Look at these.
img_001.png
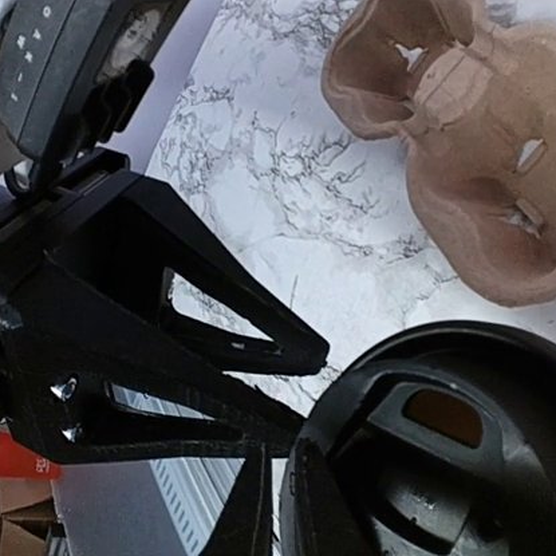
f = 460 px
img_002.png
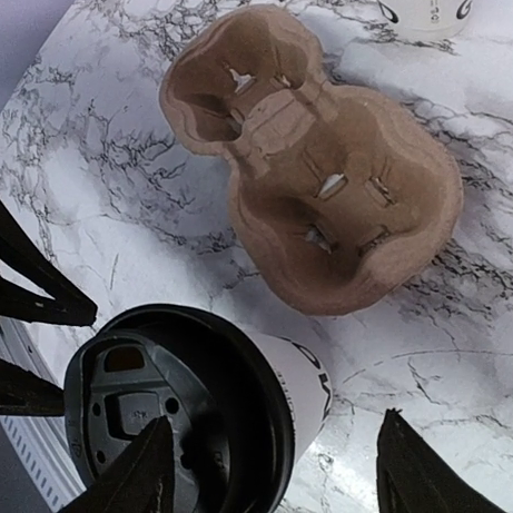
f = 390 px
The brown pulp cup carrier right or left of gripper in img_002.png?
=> Right
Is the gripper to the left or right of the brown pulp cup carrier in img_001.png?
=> Left
